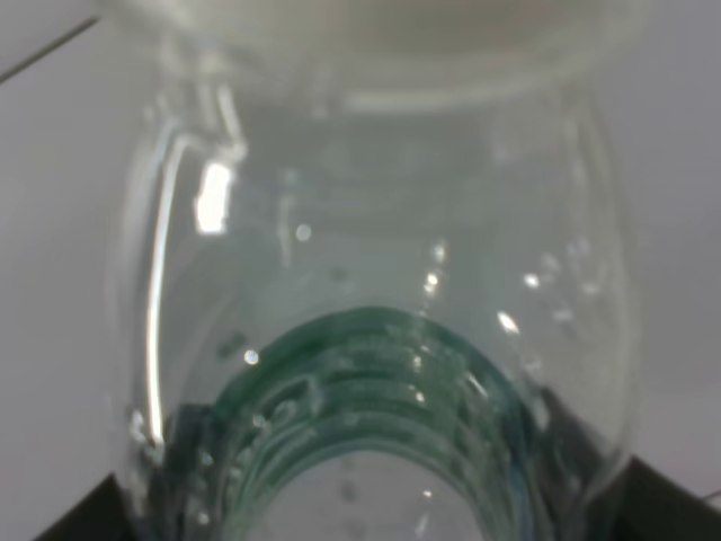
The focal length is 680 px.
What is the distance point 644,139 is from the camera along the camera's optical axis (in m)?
0.38

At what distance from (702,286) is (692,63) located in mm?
127

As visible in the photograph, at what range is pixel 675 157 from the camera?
380mm

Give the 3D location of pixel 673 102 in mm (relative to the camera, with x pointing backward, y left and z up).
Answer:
(-372, -165, 92)

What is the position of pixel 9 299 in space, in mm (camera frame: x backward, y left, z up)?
(-372, 192, -14)

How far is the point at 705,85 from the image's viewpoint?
37.0 cm

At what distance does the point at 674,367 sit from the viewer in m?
0.41

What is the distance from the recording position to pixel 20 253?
370 mm

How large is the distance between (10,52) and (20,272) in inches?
4.56

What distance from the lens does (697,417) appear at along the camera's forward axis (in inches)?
16.82

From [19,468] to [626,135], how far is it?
38.4cm

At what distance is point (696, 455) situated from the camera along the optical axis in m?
0.43

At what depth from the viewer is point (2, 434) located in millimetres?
383
